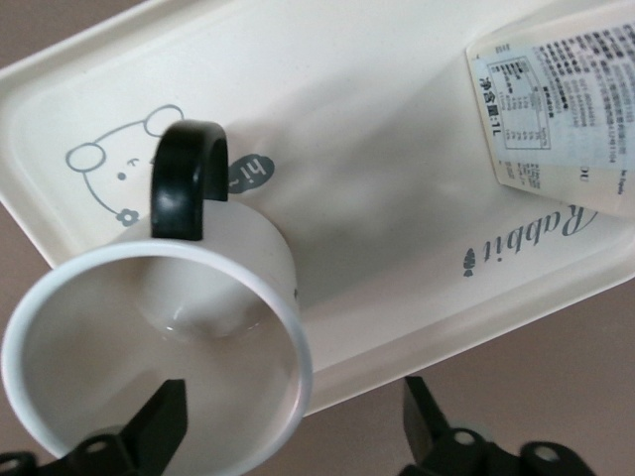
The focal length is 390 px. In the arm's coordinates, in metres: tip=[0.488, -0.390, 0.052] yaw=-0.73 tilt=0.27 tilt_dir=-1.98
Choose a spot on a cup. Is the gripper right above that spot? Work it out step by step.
Cup: pixel (189, 299)
Going straight down, the gripper lands at: (296, 387)
Error right in the image: about -0.053 m
Error up in the image: about 0.021 m
Image right, in the arm's axes = (cos(yaw), sin(yaw)) = (cos(-0.73), sin(-0.73)) = (0.745, -0.667)
Image up, in the arm's axes = (-sin(yaw), cos(yaw)) = (0.667, 0.745)
Move = error right * image right + error up * image up = -0.053 * (0.745, -0.667) + 0.021 * (0.667, 0.745) = (-0.025, 0.051) m
Target = tip + move = (0.488, -0.390) + (-0.025, 0.051) = (0.463, -0.339) m
Length of the move = sqrt((-0.025)^2 + 0.051^2) = 0.057 m
Lined up (within 0.02 m)? 0.057 >= 0.02, so no
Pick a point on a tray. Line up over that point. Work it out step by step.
Tray: pixel (342, 101)
Going straight down, the gripper lands at: (296, 387)
Error right in the image: about 0.028 m
Error up in the image: about 0.115 m
Image right, in the arm's axes = (cos(yaw), sin(yaw)) = (cos(-0.73), sin(-0.73)) = (0.745, -0.667)
Image up, in the arm's axes = (-sin(yaw), cos(yaw)) = (0.667, 0.745)
Move = error right * image right + error up * image up = 0.028 * (0.745, -0.667) + 0.115 * (0.667, 0.745) = (0.098, 0.067) m
Target = tip + move = (0.488, -0.390) + (0.098, 0.067) = (0.586, -0.323) m
Length of the move = sqrt(0.098^2 + 0.067^2) = 0.119 m
Already lined up (within 0.02 m)? 0.119 >= 0.02, so no
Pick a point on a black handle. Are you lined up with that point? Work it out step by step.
Black handle: pixel (190, 173)
Going straight down, the gripper lands at: (296, 387)
Error right in the image: about -0.029 m
Error up in the image: about 0.095 m
Image right, in the arm's axes = (cos(yaw), sin(yaw)) = (cos(-0.73), sin(-0.73)) = (0.745, -0.667)
Image up, in the arm's axes = (-sin(yaw), cos(yaw)) = (0.667, 0.745)
Move = error right * image right + error up * image up = -0.029 * (0.745, -0.667) + 0.095 * (0.667, 0.745) = (0.042, 0.090) m
Target = tip + move = (0.488, -0.390) + (0.042, 0.090) = (0.530, -0.300) m
Length of the move = sqrt(0.042^2 + 0.090^2) = 0.099 m
Lined up (within 0.02 m)? 0.099 >= 0.02, so no
